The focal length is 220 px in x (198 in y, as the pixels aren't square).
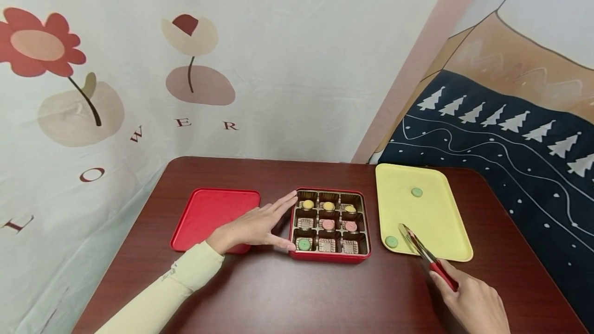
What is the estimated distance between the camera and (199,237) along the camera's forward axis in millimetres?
521

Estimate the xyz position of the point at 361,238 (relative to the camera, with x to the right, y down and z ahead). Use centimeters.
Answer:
(13.3, 18.9, 52.0)

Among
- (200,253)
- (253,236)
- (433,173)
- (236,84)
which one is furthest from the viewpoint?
(433,173)

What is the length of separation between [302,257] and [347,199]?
8.11 inches

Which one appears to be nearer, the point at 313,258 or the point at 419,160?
the point at 313,258

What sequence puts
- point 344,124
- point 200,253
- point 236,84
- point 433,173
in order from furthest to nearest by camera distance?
point 433,173 → point 344,124 → point 236,84 → point 200,253

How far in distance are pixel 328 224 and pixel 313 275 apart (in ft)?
0.431

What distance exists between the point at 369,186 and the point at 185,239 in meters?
0.502

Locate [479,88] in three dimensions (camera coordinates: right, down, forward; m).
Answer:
(0.404, -0.200, 0.508)

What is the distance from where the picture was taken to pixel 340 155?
68.9cm

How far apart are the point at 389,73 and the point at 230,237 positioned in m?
0.484

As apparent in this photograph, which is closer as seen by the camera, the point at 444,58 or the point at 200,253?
the point at 200,253

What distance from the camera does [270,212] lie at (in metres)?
0.487

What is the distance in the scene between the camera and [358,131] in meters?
0.602

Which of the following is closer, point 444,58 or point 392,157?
point 444,58

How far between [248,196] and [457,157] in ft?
2.173

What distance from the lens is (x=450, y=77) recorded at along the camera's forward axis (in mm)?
496

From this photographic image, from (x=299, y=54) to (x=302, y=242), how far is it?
0.449 m

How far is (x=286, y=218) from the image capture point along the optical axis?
1.908ft

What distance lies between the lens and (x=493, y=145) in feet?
2.062

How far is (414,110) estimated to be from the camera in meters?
0.573

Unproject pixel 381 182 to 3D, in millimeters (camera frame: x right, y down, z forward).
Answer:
(232, 55, 669)

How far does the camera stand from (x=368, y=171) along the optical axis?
70.2cm
